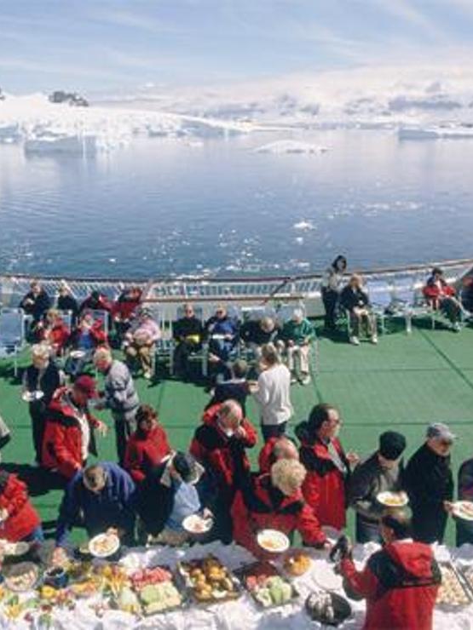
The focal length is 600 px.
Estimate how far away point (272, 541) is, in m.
4.926
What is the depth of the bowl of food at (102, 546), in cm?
501.6
